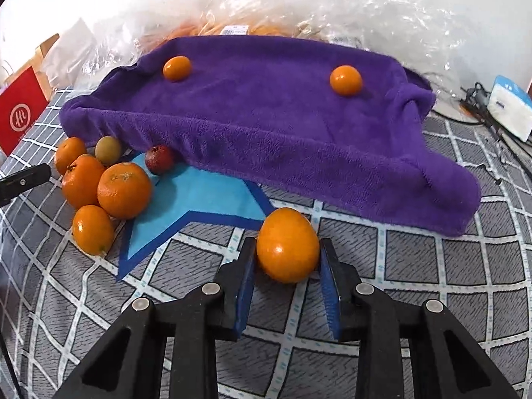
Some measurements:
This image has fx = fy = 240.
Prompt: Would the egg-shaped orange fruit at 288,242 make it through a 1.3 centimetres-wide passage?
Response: no

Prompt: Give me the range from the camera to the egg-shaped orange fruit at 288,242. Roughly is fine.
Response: 10 centimetres

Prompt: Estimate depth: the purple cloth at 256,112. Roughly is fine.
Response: 20 centimetres

